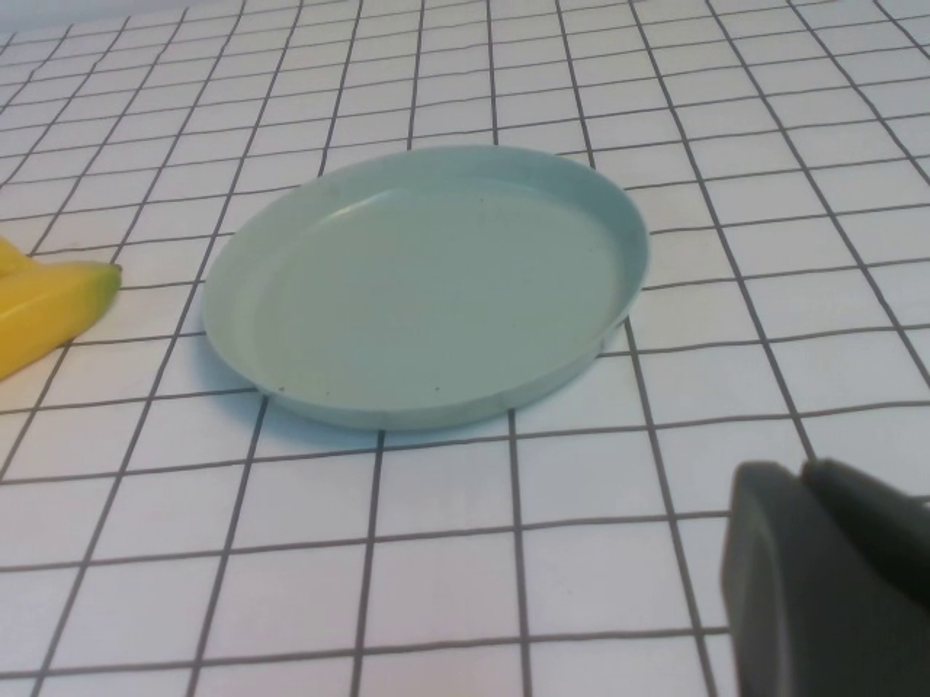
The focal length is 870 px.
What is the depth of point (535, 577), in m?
0.267
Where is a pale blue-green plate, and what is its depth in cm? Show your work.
Location: (425, 289)
Edges: (204, 307), (646, 270)
Size in the image = √((646 - 204)² + (307 - 270)²) = 444 px
Actual size ≈ 18.0 cm
Depth = focal length · actual size / size in the image = 870 · 18.0 / 444 = 35.3 cm
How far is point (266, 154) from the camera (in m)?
0.507
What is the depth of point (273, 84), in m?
0.584
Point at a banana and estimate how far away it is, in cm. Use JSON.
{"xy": [50, 301], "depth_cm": 36.9}
